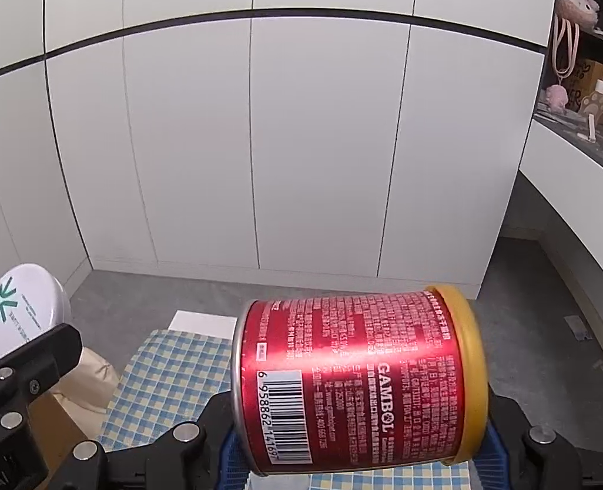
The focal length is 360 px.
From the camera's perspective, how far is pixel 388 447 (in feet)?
0.248

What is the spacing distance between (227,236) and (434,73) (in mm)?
934

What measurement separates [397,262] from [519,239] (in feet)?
3.240

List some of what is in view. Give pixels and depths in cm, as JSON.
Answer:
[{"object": "red can", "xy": [359, 383], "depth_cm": 7.8}]

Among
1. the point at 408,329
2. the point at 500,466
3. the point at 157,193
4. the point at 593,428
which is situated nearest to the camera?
the point at 500,466

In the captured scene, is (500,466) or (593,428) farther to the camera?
(593,428)

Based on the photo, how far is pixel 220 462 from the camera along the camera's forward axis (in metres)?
0.068

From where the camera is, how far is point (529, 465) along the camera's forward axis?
5.6cm

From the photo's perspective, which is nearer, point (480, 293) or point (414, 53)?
point (414, 53)

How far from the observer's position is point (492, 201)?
1147 mm

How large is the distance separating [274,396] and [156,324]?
1.393 m

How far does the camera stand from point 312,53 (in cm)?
98.1

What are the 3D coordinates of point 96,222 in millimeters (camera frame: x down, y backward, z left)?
(-114, -1453, 933)

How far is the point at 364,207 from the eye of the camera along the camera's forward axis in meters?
1.243

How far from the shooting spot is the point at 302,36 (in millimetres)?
955

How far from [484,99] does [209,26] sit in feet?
2.909

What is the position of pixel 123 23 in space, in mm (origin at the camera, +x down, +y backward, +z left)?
(-760, -969, 646)

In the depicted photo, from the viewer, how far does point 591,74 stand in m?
1.017
